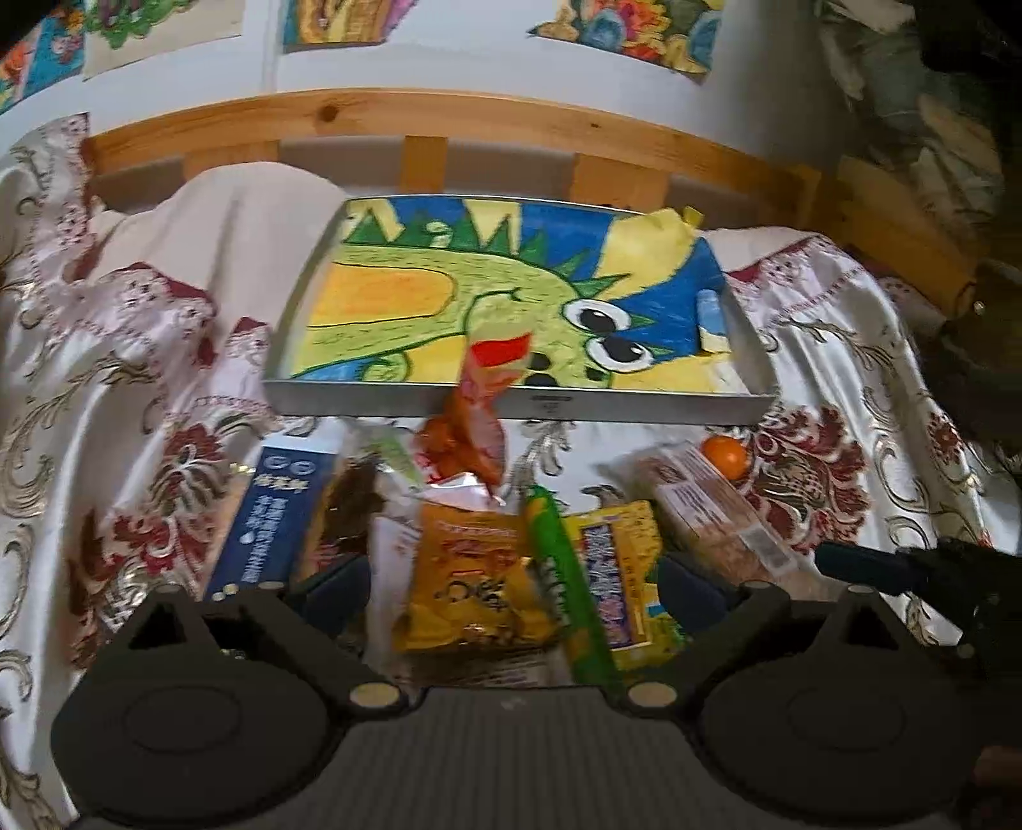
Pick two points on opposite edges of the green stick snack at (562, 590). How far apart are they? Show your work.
Actual span ≈ 1.8 cm
Edge pixels: (548, 595), (587, 582)
Apparent span = √((587 - 548)² + (595 - 582)²) = 41 px
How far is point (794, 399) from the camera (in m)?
0.334
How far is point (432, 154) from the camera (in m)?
0.431
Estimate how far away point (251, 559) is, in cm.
18.2
